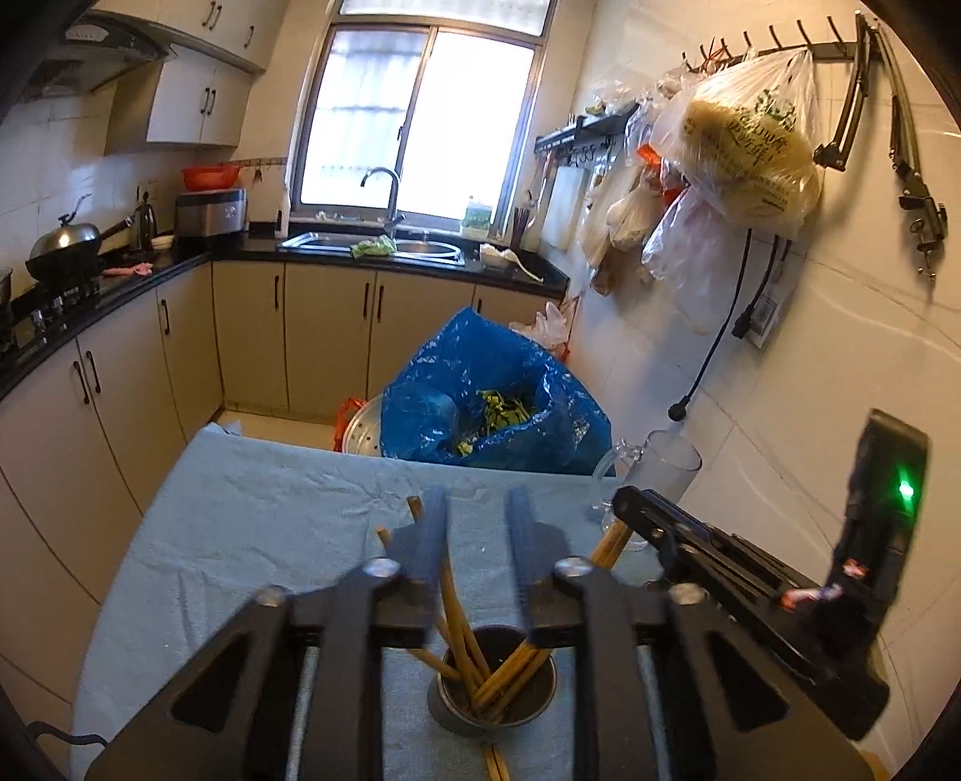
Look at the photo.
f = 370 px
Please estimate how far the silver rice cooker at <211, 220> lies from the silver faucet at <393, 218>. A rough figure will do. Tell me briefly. ~33in
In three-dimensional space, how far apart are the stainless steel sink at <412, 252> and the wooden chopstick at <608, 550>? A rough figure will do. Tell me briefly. Just about 56in.
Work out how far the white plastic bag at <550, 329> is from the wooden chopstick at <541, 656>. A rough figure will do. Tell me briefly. I'd say 41in.
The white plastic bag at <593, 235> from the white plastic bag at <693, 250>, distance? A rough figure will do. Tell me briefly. ~18in
